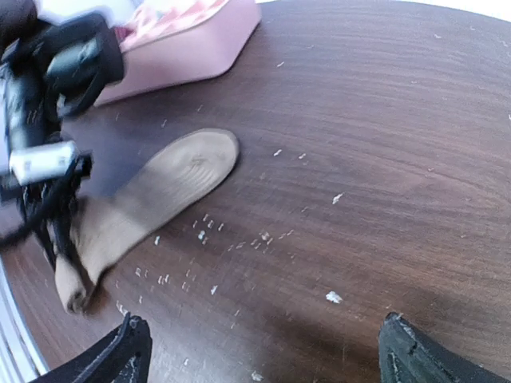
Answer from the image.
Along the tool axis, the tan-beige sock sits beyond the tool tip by 6.8 in.
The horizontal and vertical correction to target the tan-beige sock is 2.3 in to the left and 0.5 in up.
